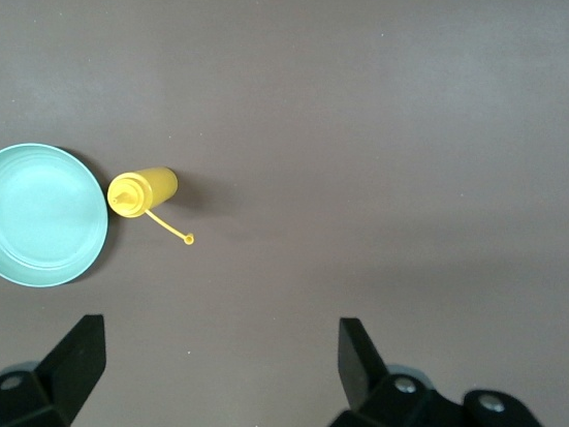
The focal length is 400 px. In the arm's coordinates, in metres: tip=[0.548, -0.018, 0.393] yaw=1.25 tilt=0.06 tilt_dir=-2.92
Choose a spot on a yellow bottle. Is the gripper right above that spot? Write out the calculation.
Yellow bottle: at (137, 191)
Where the gripper would land: (249, 204)
Error right in the image ≈ -0.110 m
Error up in the image ≈ 0.033 m
Image right, in the arm's axes = (cos(yaw), sin(yaw)) = (cos(1.25), sin(1.25)) = (0.315, 0.949)
Image up, in the arm's axes = (-sin(yaw), cos(yaw)) = (-0.949, 0.315)
Move = error right · image right + error up · image up = -0.110 · (0.315, 0.949) + 0.033 · (-0.949, 0.315) = (-0.066, -0.094) m
Goal = tip + move = (0.548, -0.018) + (-0.066, -0.094) = (0.482, -0.112) m
Distance to move = √((-0.066)² + (-0.094)²) = 0.115 m
Lined up (within 0.02 m)? 0.115 ≥ 0.02, so no
